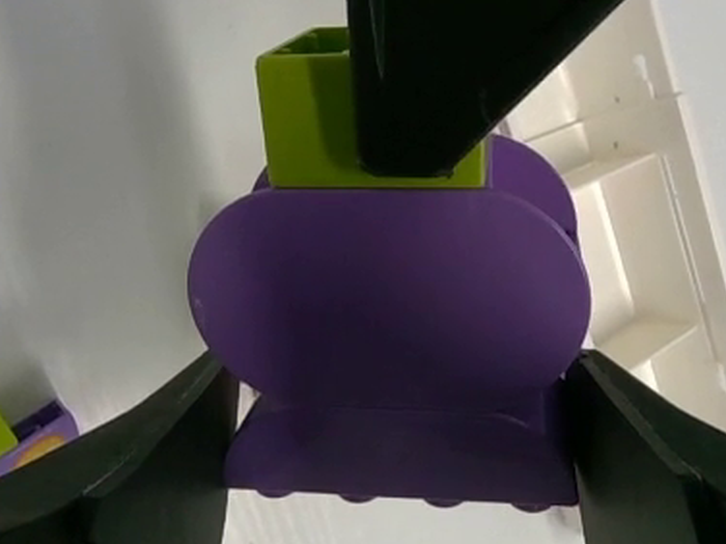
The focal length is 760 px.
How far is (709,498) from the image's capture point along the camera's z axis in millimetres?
77

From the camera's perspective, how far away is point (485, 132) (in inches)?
3.80

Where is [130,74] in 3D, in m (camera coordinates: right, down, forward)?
(-0.082, -0.070, 0.273)

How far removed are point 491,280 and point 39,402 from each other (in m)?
0.20

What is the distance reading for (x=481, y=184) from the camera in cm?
10.2

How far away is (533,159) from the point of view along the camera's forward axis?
0.428ft

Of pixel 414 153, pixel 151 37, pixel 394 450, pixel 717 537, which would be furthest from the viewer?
pixel 151 37

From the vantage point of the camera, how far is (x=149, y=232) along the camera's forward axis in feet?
0.91

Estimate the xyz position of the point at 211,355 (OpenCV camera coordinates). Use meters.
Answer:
(-0.027, 0.015, 0.141)

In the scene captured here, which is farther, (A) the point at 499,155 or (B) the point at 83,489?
(A) the point at 499,155

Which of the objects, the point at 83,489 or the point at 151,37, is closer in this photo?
the point at 83,489

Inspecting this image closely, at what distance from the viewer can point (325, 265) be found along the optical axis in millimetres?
107

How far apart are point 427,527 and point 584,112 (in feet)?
0.69

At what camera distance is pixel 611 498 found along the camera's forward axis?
11.2cm

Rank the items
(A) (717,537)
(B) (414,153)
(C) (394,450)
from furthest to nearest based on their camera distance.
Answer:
(C) (394,450)
(B) (414,153)
(A) (717,537)

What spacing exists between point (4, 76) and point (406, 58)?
0.21 metres

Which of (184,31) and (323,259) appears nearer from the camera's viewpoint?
(323,259)

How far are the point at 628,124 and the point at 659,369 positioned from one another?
12.8cm

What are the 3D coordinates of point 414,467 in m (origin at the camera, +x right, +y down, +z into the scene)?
(0.008, 0.032, 0.123)

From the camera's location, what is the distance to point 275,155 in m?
0.10

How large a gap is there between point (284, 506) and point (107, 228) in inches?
4.90

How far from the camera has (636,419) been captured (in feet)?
0.34
